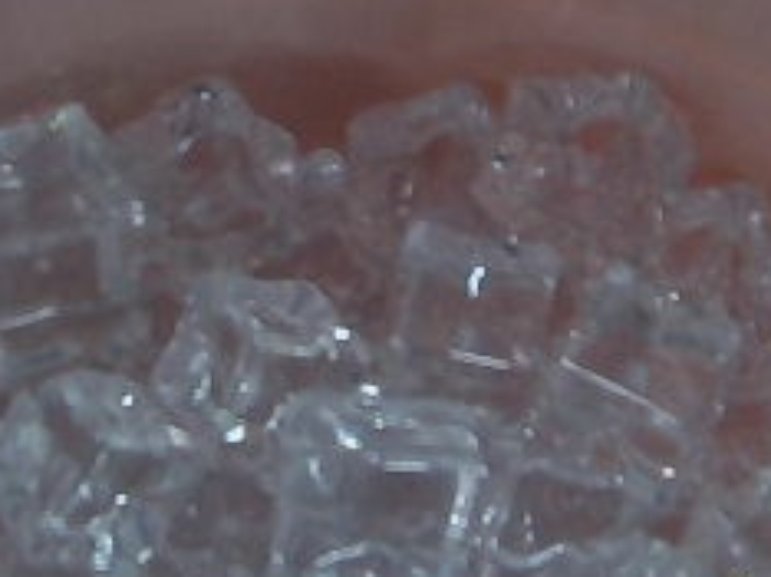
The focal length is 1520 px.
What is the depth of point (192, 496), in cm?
18.6
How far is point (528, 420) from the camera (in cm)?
18.5
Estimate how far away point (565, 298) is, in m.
0.186
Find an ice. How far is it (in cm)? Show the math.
Location: (472, 301)
Edges: (451, 396), (487, 238)
Size in the image = √((487 − 451)² + (396 − 238)²) = 162 px
Actual size ≈ 2.0 cm
Depth = focal length × actual size ÷ size in the image = 1520 × 2.0 ÷ 162 = 18.8 cm
